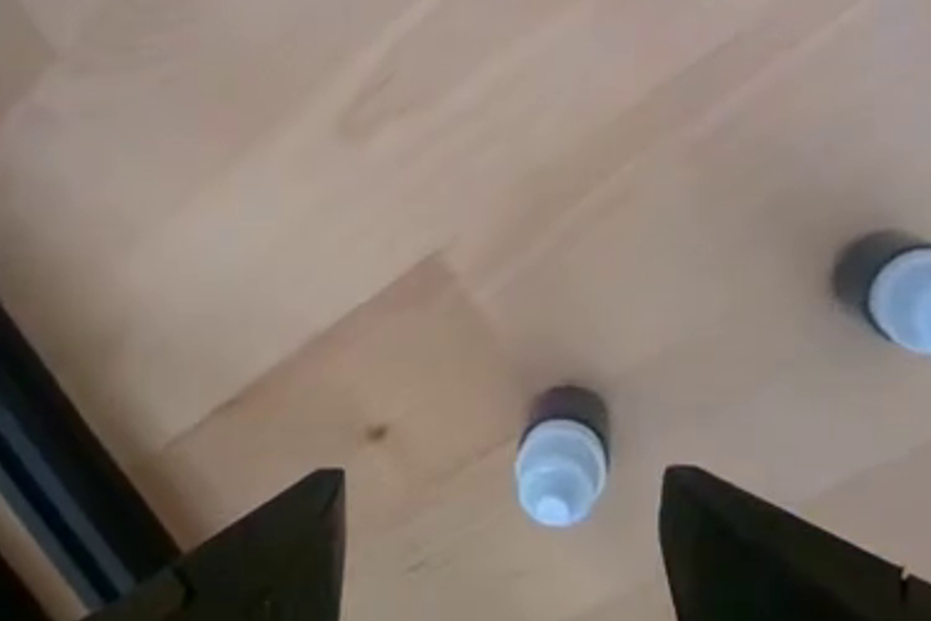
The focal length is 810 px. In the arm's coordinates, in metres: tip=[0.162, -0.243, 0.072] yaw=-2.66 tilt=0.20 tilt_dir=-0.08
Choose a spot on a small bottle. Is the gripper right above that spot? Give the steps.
Small bottle: pixel (559, 458)
Where the gripper would land: (509, 356)
Offset right in the picture ≈ 0.012 m
Offset up in the picture ≈ -0.013 m
Picture right, in the arm's axes = (cos(yaw), sin(yaw)) = (cos(-2.66), sin(-2.66)) = (-0.886, -0.463)
Picture up, in the arm's axes = (-sin(yaw), cos(yaw)) = (0.463, -0.886)
Move = offset right × picture right + offset up × picture up = 0.012 × (-0.886, -0.463) + (-0.013) × (0.463, -0.886) = (-0.017, 0.006) m
Goal = tip + move = (0.162, -0.243) + (-0.017, 0.006) = (0.145, -0.237) m
Distance to move = √((-0.017)² + 0.006²) = 0.018 m
Lined up (within 0.02 m)? 0.018 < 0.02, so yes
